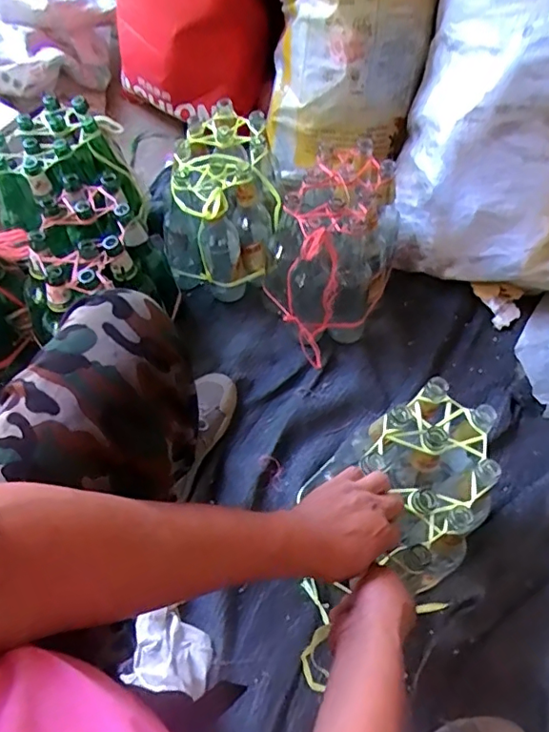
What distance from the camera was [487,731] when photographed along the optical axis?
714 millimetres

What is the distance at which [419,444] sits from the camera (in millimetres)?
661

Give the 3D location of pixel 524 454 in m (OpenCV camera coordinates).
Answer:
(0.426, 0.150, 0.917)

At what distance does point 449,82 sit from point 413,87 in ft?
0.392

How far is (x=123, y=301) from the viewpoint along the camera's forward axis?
43.3cm

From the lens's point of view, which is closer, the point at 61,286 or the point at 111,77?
the point at 61,286

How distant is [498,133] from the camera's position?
0.867 meters

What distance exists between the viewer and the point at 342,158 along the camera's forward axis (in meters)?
0.917

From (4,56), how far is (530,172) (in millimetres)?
1275

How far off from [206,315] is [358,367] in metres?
0.306

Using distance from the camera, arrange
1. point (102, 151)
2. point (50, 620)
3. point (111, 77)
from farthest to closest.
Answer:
point (111, 77)
point (102, 151)
point (50, 620)

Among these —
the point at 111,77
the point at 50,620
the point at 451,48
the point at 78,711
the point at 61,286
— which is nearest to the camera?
the point at 78,711

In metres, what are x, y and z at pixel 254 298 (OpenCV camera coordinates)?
(-0.038, -0.131, 1.050)

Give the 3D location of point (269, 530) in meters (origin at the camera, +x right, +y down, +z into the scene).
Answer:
(-0.004, 0.141, 0.461)

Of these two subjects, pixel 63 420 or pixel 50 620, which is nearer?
pixel 50 620

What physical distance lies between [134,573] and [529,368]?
0.833m

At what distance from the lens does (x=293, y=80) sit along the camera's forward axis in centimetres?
103.3

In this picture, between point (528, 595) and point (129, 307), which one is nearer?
point (129, 307)

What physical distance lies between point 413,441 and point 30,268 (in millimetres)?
626

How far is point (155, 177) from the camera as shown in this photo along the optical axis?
122.0cm

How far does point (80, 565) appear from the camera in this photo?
0.334 meters

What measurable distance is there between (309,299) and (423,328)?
0.823 feet

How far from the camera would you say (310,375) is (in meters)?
0.963
